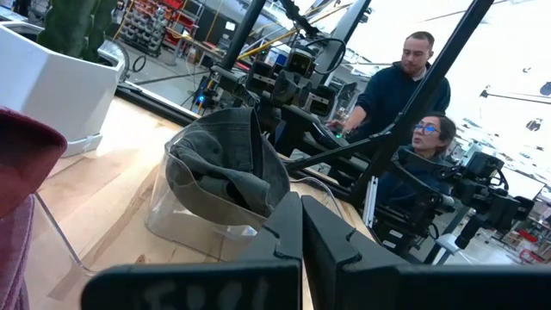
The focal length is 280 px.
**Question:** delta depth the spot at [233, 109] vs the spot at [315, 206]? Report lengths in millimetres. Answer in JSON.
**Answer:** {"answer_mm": 315}

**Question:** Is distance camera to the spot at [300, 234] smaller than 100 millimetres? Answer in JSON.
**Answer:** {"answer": true}

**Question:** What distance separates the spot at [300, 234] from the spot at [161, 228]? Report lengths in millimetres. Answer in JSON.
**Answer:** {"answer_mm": 291}

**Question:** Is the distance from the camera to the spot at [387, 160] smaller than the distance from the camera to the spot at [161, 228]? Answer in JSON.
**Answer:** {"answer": false}

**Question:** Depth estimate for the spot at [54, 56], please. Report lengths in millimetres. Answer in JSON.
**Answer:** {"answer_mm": 321}

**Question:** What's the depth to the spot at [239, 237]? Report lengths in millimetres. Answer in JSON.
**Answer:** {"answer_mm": 352}

